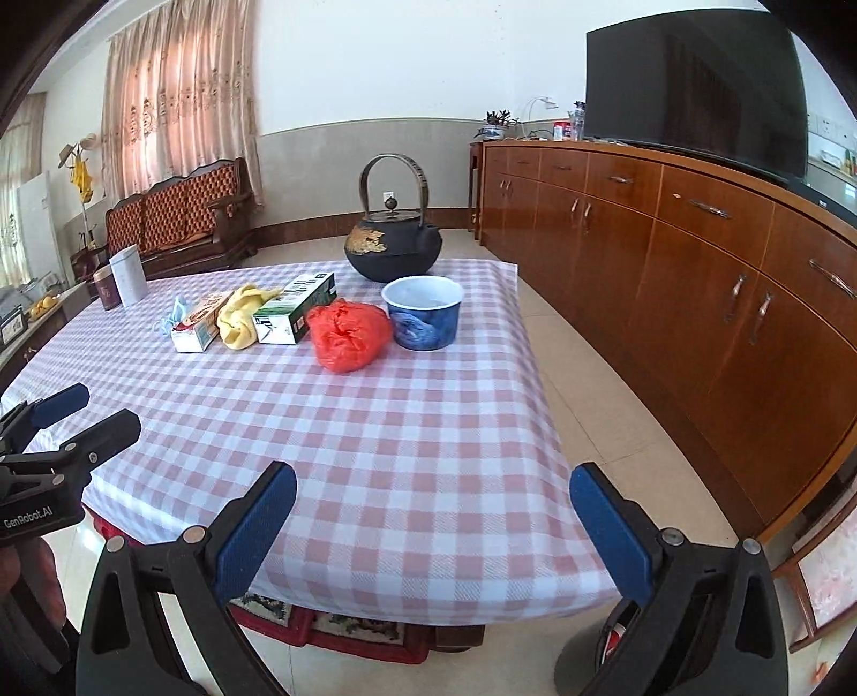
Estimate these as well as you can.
Quick check: width of the red plastic bag at (349, 334) in mm? Tell me briefly. Just about 73 mm.
What depth would a depth sensor at the camera report for the yellow cloth at (236, 327) in mm? Tell me briefly. I'd say 324 mm.
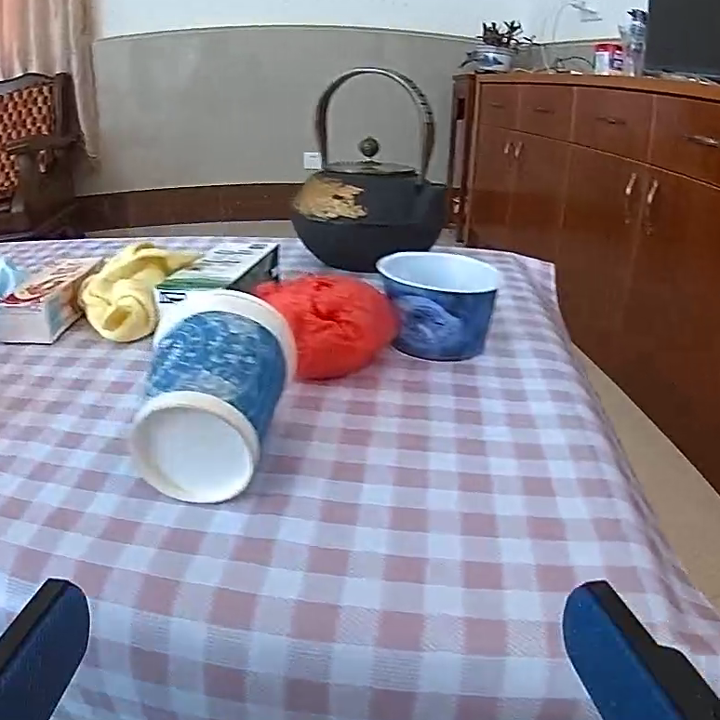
Quick check: width of the blue cup at (222, 367) in mm? Tell me briefly. Just about 55 mm.
What depth would a depth sensor at the camera report for the blue bowl at (439, 296) in mm? Tell me briefly. I'd say 329 mm.
